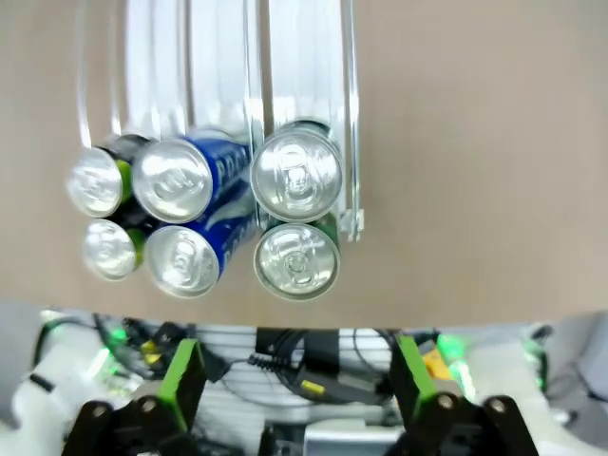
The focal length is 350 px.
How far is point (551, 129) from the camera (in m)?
0.282
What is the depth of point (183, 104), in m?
0.299
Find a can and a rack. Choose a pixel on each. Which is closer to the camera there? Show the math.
Can: at (296, 178), depth ≈ 17.9 cm
Rack: at (191, 75), depth ≈ 28.9 cm
Depths: 17.9 < 28.9
Closer to the camera: can
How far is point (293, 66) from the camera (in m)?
0.281
